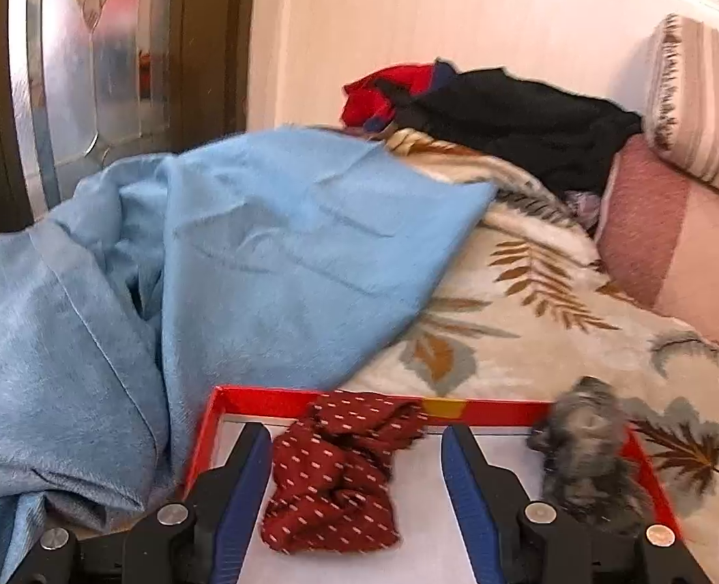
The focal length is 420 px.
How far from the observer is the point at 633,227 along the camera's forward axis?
47.1 cm

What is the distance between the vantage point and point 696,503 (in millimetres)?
204

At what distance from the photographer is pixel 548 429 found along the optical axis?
0.662 ft

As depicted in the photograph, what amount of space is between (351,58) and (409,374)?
84.6cm

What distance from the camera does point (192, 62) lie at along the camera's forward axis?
79.9 cm

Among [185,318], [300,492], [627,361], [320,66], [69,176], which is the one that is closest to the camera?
[300,492]

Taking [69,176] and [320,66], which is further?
[320,66]

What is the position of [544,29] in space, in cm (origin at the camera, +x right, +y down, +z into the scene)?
(34.5, -50.4, 62.6)

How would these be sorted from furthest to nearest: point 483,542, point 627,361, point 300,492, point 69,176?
point 69,176 → point 627,361 → point 300,492 → point 483,542

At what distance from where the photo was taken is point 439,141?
1.995 feet

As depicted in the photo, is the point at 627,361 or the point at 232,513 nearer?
the point at 232,513

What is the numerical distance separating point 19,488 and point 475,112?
70.0 centimetres

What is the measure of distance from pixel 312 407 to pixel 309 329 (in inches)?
3.54

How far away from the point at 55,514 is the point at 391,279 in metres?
0.301

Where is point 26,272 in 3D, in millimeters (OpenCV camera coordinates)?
(-246, -20, 239)

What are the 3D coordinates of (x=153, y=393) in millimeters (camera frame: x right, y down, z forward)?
(-107, 51, 194)

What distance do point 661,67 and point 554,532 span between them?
0.594m

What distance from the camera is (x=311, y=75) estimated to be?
0.950 meters

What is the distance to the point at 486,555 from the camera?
69 mm

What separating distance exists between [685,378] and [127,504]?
0.463 meters

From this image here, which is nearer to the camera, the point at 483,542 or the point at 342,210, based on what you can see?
the point at 483,542

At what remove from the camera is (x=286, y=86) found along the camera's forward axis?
100.4cm

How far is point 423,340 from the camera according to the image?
31.3 cm
